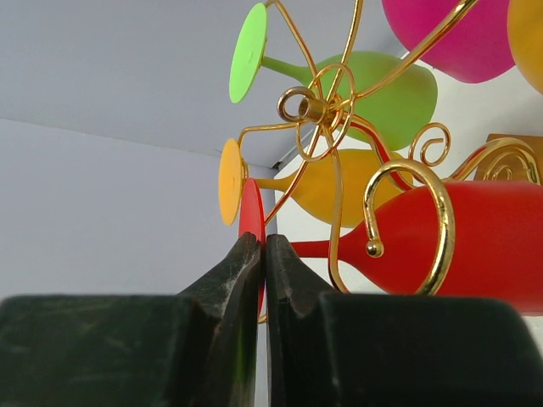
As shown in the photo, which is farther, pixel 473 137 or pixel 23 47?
pixel 23 47

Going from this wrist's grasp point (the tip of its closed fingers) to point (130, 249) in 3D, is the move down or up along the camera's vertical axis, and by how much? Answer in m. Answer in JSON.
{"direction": "down", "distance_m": 0.088}

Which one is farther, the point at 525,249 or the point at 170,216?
the point at 170,216

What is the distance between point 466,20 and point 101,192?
28.81 inches

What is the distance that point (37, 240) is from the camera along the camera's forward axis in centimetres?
64.7

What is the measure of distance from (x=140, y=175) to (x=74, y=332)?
0.822 metres

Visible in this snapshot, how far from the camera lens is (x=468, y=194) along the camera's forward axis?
0.173m

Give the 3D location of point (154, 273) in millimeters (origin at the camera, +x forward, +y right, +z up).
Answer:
(730, -252, -160)

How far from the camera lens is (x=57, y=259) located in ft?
2.133

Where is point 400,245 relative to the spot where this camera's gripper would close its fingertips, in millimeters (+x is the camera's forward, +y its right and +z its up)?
(13, 66, -3)

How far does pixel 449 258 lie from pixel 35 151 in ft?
2.720

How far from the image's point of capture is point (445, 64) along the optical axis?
25.0 cm

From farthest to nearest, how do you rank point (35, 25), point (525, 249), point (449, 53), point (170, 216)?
point (170, 216) > point (35, 25) > point (449, 53) > point (525, 249)

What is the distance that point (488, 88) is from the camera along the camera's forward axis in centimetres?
43.0

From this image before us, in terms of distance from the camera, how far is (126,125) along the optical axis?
0.757 meters

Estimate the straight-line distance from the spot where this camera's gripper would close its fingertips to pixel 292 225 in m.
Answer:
0.682

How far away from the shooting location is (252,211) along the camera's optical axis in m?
0.157

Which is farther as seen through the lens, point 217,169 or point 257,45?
point 217,169

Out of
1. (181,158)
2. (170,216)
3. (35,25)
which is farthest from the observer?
(181,158)

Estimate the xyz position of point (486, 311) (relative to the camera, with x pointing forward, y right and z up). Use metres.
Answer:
(0.034, 0.022, -0.011)

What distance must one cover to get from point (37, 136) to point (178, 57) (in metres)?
0.378

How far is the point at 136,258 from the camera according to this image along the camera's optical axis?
723 millimetres

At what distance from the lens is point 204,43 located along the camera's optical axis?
575 millimetres

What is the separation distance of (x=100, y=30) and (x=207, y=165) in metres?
0.422

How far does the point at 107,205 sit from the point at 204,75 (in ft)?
1.175

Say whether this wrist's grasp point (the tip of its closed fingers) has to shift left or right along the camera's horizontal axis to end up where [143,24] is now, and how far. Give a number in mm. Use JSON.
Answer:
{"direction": "left", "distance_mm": 199}

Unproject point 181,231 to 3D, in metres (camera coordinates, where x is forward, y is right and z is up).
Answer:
(0.794, -0.210, -0.074)
